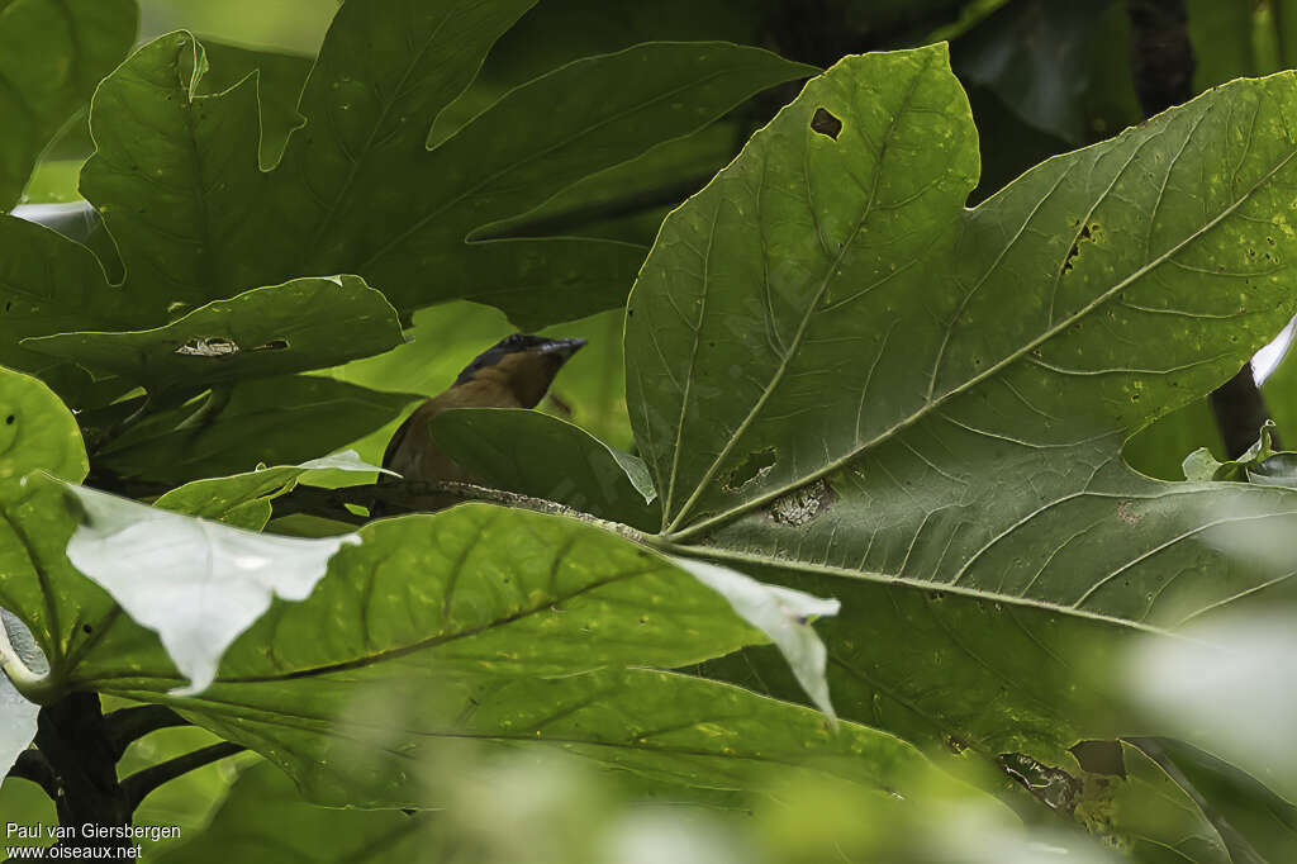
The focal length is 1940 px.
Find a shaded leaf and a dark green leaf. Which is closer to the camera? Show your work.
Shaded leaf: at (488, 667), depth: about 50.5 cm
Dark green leaf: at (251, 430), depth: about 67.2 cm
Comparison: 50.5 < 67.2
Answer: shaded leaf
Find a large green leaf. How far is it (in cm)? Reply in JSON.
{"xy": [241, 336], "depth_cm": 58.0}
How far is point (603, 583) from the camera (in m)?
0.48
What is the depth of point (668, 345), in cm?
58.0
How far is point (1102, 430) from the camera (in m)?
0.57
